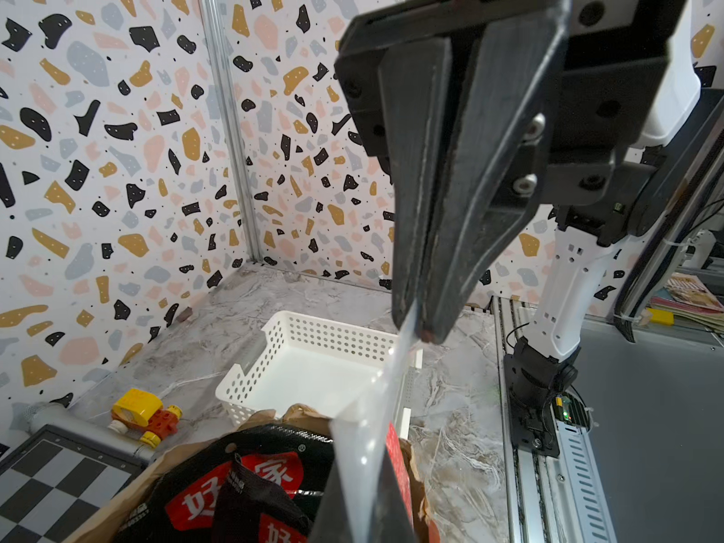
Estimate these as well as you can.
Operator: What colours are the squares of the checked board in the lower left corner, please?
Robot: The squares are black and white.
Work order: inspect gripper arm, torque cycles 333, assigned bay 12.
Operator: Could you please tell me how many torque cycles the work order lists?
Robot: 333 cycles
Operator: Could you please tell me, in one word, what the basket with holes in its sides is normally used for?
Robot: Storage
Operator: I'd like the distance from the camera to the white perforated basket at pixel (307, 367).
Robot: approx. 60.9 cm
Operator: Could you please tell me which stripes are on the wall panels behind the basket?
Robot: They have terrazzo-like speckles, not stripes.
